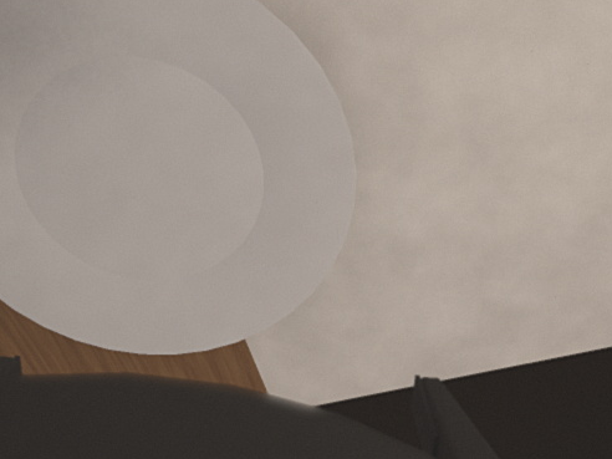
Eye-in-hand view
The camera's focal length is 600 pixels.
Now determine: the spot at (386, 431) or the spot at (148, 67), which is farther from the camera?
spot at (386, 431)
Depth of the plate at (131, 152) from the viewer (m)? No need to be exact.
0.35
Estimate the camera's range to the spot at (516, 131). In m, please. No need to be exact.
0.35
